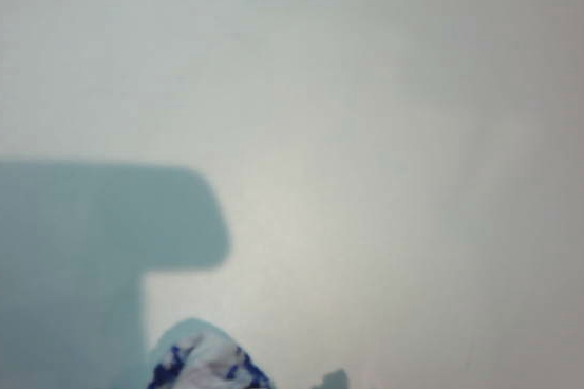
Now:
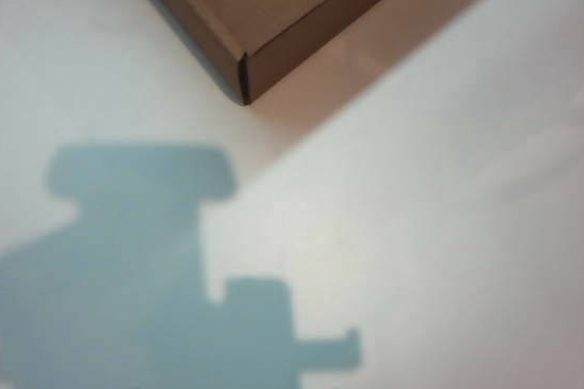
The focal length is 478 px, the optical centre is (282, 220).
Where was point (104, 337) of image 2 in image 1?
out of view
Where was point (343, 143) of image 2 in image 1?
out of view
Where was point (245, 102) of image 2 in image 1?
out of view
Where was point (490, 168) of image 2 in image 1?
out of view
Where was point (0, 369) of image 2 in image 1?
out of view
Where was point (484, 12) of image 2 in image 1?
out of view
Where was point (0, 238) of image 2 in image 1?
out of view
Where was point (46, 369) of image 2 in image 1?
out of view
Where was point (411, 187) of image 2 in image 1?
out of view
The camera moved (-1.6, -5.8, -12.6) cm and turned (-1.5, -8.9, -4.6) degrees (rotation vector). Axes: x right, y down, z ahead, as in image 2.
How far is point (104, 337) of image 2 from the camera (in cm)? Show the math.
In image 1: out of view, so can't triangulate
Depth by eye ≈ 23.5 cm
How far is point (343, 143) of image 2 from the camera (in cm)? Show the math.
In image 1: out of view, so can't triangulate
Depth by eye ≈ 24.1 cm
